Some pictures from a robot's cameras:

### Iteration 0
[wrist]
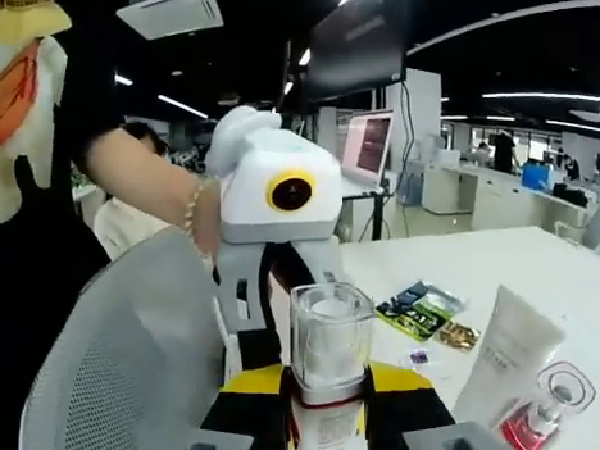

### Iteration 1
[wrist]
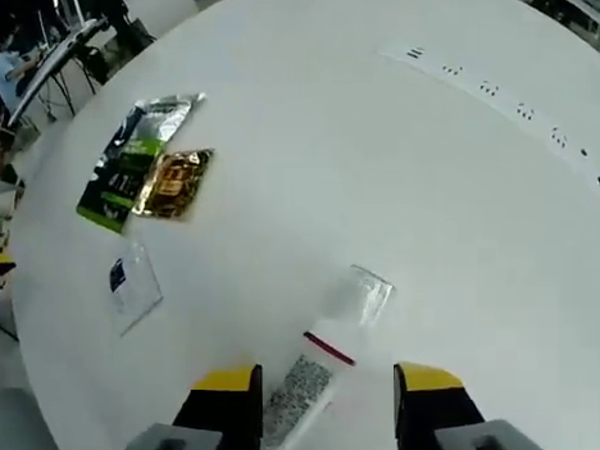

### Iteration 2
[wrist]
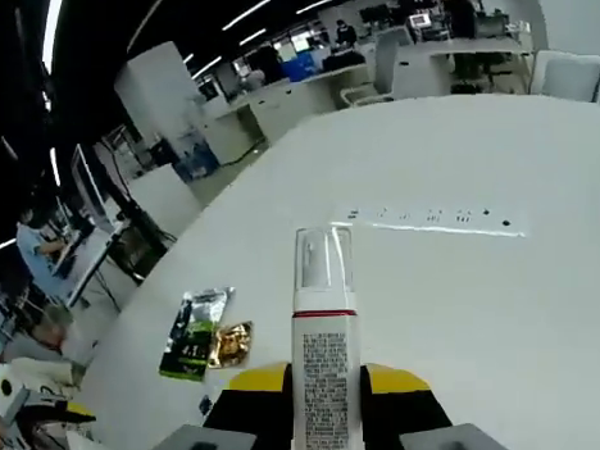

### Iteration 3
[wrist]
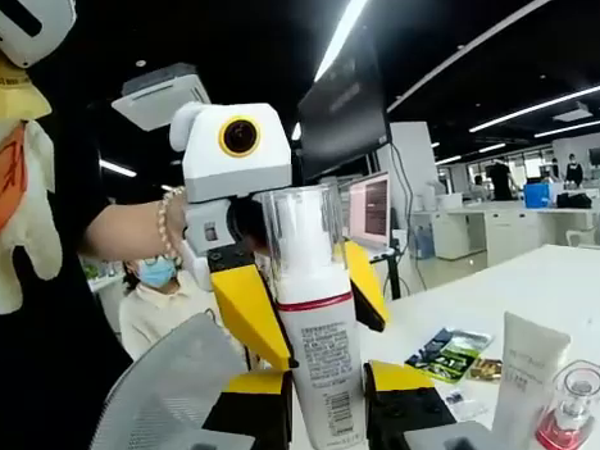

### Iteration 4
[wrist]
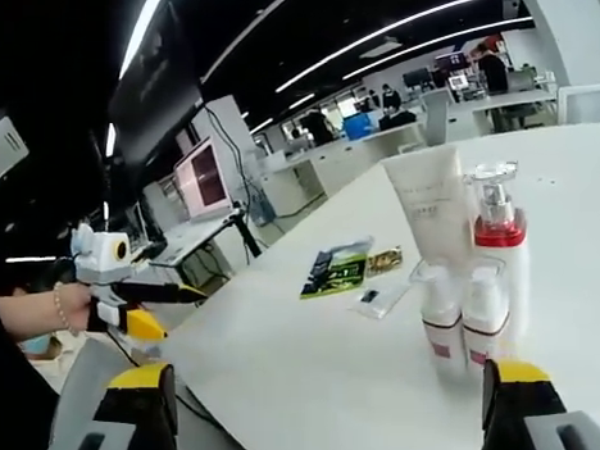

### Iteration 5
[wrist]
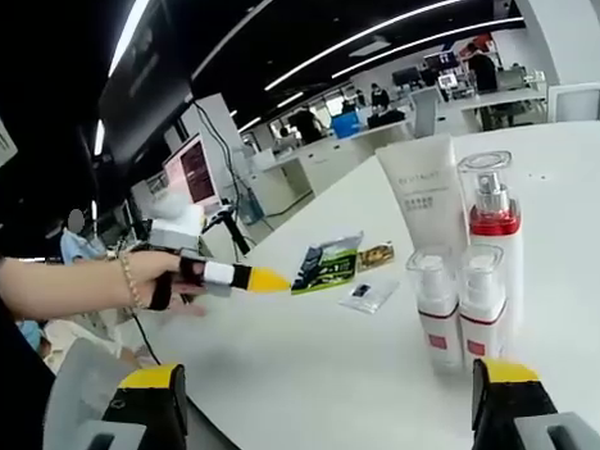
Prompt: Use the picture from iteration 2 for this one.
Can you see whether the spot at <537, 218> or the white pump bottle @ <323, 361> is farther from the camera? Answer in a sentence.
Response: The spot at <537, 218> is deeper.

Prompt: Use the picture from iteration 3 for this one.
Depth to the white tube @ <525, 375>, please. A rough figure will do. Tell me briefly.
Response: Looks like 11 centimetres.

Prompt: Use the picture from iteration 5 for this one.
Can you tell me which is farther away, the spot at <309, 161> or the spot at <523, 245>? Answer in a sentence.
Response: The spot at <309, 161> is the farther one.

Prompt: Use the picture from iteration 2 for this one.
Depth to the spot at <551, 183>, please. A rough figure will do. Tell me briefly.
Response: 28 centimetres from the camera.

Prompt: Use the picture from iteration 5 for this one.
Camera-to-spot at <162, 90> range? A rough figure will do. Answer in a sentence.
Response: The depth is 60 centimetres.

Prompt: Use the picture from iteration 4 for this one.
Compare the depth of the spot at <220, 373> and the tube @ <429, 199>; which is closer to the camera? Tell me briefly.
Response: The tube @ <429, 199>.

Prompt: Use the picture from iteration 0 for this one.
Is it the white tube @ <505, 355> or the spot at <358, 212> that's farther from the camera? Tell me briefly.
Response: Probably the spot at <358, 212>.

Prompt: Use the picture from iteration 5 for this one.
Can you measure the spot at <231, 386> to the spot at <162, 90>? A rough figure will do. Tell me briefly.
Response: Close to 71 centimetres.

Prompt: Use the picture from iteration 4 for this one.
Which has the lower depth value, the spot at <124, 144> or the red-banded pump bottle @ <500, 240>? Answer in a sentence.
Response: The red-banded pump bottle @ <500, 240> is nearer the lens.

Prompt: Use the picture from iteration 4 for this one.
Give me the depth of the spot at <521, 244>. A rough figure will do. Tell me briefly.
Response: Looks like 13 centimetres.

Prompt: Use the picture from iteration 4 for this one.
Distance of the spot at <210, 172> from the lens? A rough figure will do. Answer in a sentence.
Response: Its depth is about 80 centimetres.

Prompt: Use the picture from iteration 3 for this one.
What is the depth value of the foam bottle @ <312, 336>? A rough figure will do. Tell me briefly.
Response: 9 centimetres.

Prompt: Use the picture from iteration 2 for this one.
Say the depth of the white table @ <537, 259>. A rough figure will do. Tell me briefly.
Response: Maybe 21 centimetres.

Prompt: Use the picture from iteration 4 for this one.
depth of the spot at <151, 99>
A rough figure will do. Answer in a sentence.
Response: It's 68 centimetres away.

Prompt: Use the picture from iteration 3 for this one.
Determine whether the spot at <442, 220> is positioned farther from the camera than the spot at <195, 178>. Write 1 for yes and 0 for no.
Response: 1

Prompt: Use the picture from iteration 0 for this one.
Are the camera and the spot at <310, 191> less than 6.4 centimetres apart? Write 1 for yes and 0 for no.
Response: 0

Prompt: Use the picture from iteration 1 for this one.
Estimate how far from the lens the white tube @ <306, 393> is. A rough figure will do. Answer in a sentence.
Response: The depth is 10 centimetres.

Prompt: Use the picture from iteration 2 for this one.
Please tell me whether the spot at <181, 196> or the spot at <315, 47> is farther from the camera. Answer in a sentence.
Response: The spot at <315, 47> is the more distant one.

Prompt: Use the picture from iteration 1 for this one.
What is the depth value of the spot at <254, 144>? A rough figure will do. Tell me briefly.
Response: Around 21 centimetres.

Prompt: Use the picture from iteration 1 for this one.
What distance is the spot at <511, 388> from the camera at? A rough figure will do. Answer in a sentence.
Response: The camera is 10 centimetres from the spot at <511, 388>.

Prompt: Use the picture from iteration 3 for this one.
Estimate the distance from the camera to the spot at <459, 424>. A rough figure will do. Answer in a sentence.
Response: That's 5 centimetres.

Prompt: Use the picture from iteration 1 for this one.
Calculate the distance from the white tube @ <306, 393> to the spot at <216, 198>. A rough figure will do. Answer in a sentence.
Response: That's roughly 14 centimetres.

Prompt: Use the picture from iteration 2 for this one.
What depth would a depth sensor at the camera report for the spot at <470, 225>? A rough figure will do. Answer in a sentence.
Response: The depth is 30 centimetres.

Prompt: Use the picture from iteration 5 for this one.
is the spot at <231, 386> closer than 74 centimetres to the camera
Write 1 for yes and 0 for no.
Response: 1

